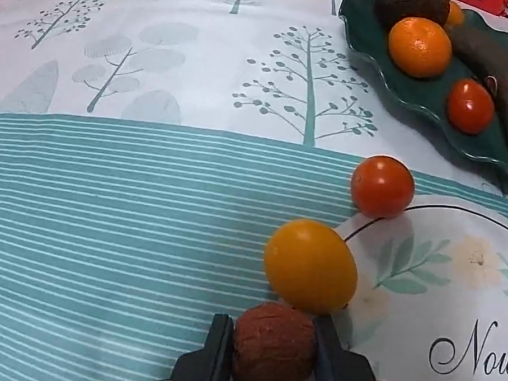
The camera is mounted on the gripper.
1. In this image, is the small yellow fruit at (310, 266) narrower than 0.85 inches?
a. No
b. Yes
a. No
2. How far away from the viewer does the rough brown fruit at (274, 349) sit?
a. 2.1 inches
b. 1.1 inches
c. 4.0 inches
c. 4.0 inches
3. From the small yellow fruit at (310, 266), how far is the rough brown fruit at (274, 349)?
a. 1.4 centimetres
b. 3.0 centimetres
b. 3.0 centimetres
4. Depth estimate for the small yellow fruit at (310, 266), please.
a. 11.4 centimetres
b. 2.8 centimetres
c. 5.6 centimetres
a. 11.4 centimetres
